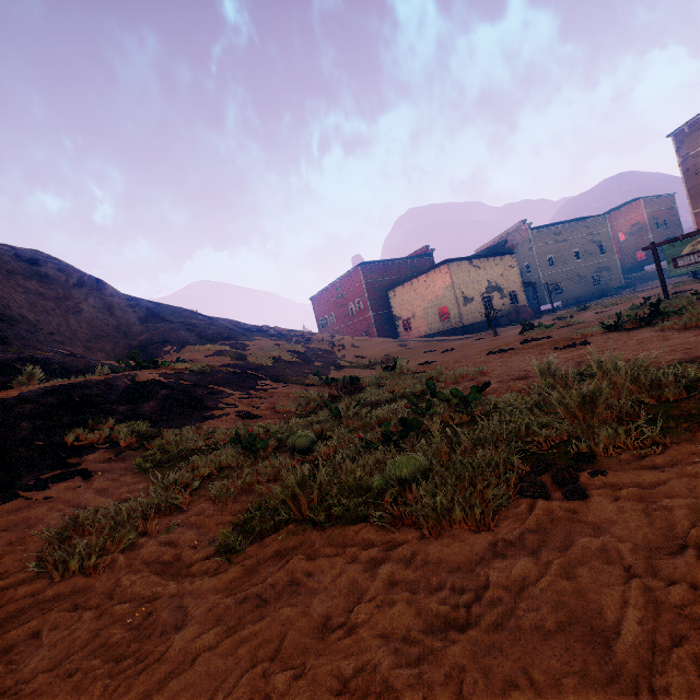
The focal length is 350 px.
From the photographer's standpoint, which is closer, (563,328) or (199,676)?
(199,676)

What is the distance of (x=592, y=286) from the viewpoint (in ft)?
157

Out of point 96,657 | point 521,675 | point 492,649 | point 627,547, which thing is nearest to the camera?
point 521,675

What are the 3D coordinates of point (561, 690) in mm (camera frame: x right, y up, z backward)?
(597, -961, -987)

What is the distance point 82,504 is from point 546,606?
4.10 m

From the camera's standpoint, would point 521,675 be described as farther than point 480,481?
No

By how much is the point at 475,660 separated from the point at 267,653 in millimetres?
787

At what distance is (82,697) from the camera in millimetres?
1365

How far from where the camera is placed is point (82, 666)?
1.52m

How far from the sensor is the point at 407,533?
6.45ft

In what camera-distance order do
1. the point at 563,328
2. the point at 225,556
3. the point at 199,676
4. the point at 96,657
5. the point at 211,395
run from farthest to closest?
1. the point at 563,328
2. the point at 211,395
3. the point at 225,556
4. the point at 96,657
5. the point at 199,676

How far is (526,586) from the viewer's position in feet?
4.54

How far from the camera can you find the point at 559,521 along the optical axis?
177cm

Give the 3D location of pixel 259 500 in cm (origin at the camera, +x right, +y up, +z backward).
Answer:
(-77, -128, -297)

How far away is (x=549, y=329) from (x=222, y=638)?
47.6 feet

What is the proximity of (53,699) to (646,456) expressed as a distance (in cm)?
318

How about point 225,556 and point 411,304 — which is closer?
point 225,556

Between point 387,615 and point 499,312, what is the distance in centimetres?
3744

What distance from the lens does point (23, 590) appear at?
87.0 inches

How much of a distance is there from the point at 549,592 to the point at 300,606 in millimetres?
1055

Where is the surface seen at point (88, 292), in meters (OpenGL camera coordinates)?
(-13.19, 2.89, -17.62)

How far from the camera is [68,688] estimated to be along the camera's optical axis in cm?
141

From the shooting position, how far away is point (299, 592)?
172 cm
